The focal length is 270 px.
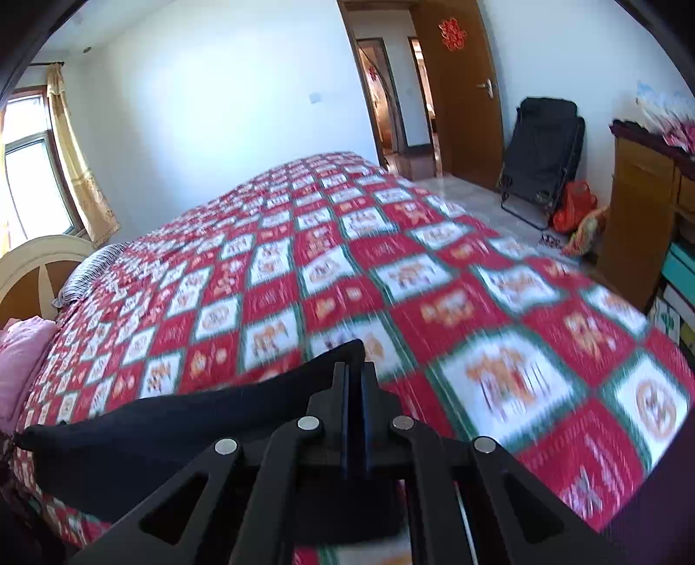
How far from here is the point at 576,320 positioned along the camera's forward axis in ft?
0.55

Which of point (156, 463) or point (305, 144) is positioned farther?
point (305, 144)

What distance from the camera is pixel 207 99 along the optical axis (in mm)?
1549

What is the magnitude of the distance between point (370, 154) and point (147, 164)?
211.1cm

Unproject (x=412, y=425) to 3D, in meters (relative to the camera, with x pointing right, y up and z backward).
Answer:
(0.019, -0.040, -0.076)

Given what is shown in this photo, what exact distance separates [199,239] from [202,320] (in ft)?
1.57

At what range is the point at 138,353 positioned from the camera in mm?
364

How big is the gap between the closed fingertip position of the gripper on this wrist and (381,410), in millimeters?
44

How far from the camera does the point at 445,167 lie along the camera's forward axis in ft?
8.49

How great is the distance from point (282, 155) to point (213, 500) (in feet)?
8.05

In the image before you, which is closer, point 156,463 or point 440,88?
point 156,463

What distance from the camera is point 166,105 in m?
1.43

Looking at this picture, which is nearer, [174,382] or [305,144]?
[174,382]

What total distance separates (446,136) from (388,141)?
1476 mm

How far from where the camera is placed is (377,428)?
7.7 cm

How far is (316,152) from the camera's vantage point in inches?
82.77

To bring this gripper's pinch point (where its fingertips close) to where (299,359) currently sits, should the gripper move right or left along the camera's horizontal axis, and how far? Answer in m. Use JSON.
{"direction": "left", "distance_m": 0.052}

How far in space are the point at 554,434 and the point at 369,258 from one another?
0.33 meters

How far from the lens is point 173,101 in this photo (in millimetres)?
1440

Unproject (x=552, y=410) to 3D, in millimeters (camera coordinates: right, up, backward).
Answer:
(122, -67, -116)

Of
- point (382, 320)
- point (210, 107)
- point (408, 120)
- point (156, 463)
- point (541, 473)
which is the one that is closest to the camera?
point (541, 473)

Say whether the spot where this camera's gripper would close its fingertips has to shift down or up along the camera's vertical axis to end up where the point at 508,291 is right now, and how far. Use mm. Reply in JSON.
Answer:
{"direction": "up", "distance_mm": 44}

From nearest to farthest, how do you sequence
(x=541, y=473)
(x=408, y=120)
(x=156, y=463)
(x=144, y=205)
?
(x=541, y=473), (x=156, y=463), (x=144, y=205), (x=408, y=120)

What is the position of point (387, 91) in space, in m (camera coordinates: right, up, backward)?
(0.541, 3.028, -3.010)

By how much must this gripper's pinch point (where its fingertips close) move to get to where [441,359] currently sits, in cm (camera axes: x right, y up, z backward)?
(6.7, -0.8, -5.9)

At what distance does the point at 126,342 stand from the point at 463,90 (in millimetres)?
2715

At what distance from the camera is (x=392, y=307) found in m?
0.28
